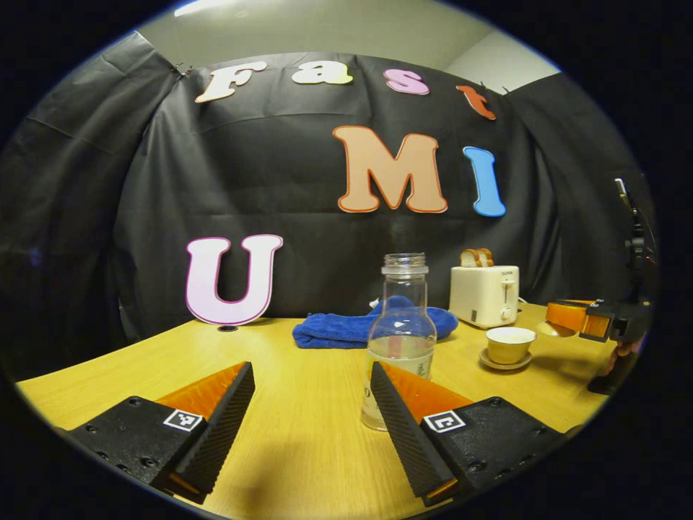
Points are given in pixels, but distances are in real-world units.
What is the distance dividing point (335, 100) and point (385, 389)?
0.869 meters

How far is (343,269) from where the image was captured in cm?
67.0

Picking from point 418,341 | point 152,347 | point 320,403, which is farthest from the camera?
point 152,347

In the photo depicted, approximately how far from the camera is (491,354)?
10.61 inches

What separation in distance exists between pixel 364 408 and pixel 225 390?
0.148 meters

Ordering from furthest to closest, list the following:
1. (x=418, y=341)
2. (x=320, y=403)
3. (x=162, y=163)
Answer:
(x=162, y=163), (x=320, y=403), (x=418, y=341)

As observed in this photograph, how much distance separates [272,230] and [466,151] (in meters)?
0.760

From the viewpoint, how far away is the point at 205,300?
0.551m

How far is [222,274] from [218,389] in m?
0.619

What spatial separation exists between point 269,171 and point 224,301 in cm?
45.3

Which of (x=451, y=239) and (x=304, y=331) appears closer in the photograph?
(x=304, y=331)

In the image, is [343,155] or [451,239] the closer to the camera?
[343,155]

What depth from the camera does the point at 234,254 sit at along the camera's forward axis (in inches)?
24.88

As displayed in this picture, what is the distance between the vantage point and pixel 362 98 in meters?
0.633

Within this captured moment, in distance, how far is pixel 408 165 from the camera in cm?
64.3

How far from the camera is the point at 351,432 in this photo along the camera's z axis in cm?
16.5

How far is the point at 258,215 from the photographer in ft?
2.088

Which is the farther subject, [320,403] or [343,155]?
[343,155]

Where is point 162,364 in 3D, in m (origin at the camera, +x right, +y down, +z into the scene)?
(-0.291, 0.195, 0.250)

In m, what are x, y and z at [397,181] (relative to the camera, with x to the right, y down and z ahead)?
(0.156, -0.261, 0.640)

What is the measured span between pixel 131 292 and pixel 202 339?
385 millimetres

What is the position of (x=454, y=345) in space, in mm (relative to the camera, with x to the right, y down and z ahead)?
(226, 194, 408)

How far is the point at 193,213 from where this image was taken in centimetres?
59.9
